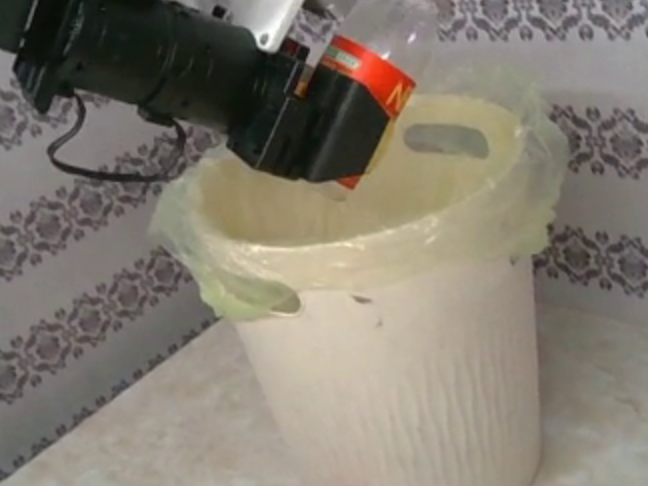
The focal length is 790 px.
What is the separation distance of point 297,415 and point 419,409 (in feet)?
0.319

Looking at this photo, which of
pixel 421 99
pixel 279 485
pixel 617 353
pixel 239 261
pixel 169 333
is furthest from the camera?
pixel 169 333

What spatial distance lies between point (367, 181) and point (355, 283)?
9.80 inches

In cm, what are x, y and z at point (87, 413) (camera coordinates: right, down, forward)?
(-29.5, 21.1, 97.4)

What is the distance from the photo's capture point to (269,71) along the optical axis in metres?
0.408

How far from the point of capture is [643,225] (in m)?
0.757

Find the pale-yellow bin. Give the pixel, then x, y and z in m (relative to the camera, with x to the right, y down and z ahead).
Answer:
[411,363], at (0.059, 0.081, 0.536)

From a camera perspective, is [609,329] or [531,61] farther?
[609,329]

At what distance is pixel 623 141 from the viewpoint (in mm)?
730

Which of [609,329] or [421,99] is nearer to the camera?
[421,99]

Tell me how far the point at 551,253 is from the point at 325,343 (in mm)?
403

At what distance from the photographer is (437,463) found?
1.931 feet

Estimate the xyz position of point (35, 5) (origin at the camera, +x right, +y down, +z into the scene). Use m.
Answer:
(-0.128, -0.106, 0.343)

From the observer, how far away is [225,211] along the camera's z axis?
65.0 centimetres

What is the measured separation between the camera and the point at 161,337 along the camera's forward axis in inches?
40.93

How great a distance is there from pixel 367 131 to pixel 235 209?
26.0cm

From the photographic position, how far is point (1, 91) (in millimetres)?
828

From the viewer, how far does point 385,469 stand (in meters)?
0.593

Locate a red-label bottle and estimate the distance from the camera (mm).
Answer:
[387, 33], 431 mm
